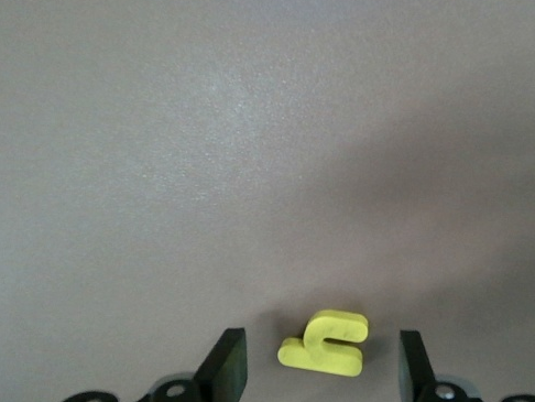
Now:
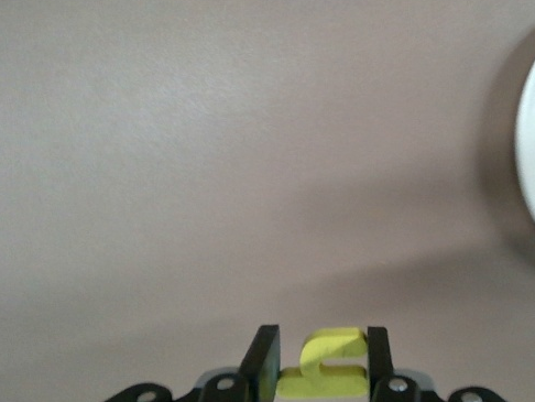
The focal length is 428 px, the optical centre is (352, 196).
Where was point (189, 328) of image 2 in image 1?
[332, 202]
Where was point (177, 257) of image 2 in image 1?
[285, 81]
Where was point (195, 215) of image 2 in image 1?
out of view
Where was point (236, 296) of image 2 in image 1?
[397, 125]
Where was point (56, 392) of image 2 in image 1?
[153, 355]
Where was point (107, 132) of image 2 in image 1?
out of view
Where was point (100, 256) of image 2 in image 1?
[165, 112]
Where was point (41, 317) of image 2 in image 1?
[102, 238]
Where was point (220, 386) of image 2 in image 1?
on the gripper
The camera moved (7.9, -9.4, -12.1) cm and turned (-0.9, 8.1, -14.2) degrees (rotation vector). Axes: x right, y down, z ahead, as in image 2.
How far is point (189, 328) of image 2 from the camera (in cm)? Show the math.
Match in image 1: (332, 202)
Lens distortion: small
Without the rotation = (332, 202) rotated by (0.9, -8.1, 14.2) degrees = (271, 183)
Parallax in y = 183 − 328 = -145 px
Pixels from centre = 183 − 196 = -13 px
Depth = (focal length × move down − pixels from centre × move ahead) / parallax = (428 × (-9.4) − (-13) × (-12.1)) / (-145) = (-4023.2 − 157.3) / (-145) = -4180.5 / (-145) = 28.8 cm
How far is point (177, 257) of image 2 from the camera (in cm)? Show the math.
Match in image 1: (285, 81)
Lens distortion: small
Without the rotation = (285, 81) rotated by (0.9, -8.1, 14.2) degrees = (254, 49)
Parallax in y = 49 − 257 = -208 px
Pixels from centre = 49 − 196 = -147 px
Depth = (focal length × move down − pixels from centre × move ahead) / parallax = (428 × (-9.4) − (-147) × (-12.1)) / (-208) = (-4023.2 − 1778.7) / (-208) = -5801.9 / (-208) = 27.9 cm
